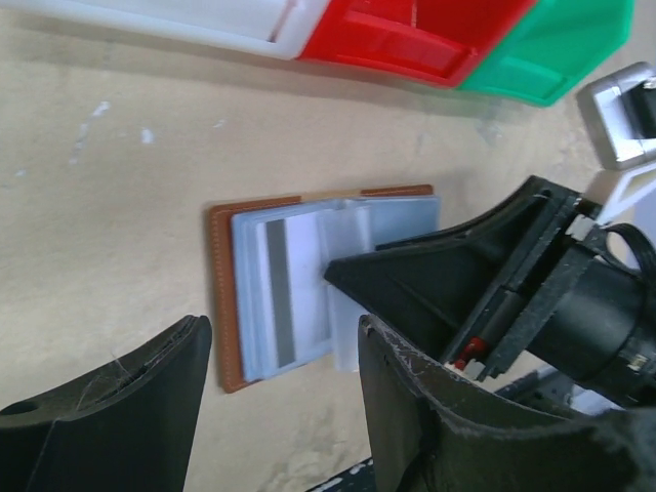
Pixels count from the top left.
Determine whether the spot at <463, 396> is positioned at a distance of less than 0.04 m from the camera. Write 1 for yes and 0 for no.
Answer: 0
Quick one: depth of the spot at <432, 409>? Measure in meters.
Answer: 0.072 m
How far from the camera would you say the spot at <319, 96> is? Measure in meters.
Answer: 0.252 m
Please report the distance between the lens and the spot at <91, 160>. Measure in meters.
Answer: 0.183 m
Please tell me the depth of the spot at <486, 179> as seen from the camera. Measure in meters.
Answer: 0.371 m
